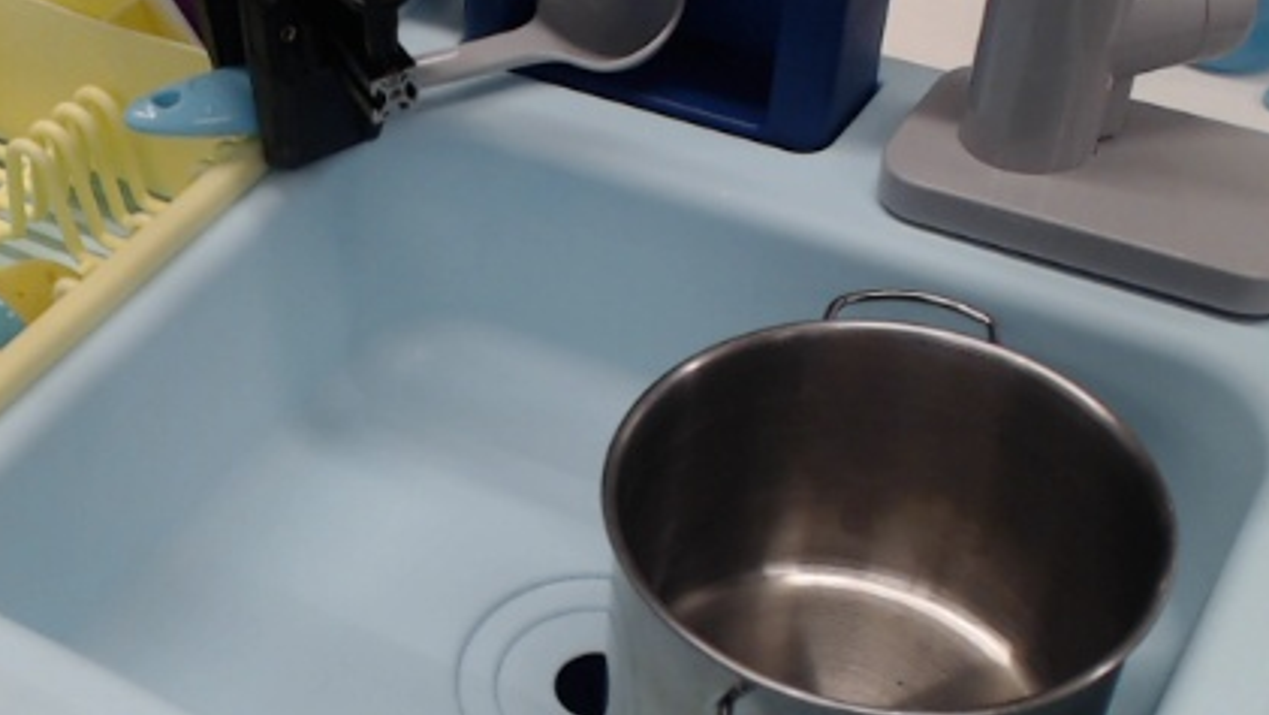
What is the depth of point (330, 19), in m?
0.348
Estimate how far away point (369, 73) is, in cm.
33.9
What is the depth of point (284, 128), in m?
0.373
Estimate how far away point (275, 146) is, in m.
0.379
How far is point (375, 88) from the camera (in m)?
0.342
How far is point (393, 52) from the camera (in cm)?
34.1
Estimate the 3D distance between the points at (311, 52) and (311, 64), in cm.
0.3
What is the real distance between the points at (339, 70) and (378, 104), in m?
0.012
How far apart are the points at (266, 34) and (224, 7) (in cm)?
4.7
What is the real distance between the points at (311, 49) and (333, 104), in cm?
2.6
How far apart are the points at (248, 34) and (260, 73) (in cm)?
0.8
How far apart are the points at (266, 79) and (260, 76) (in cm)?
0.4
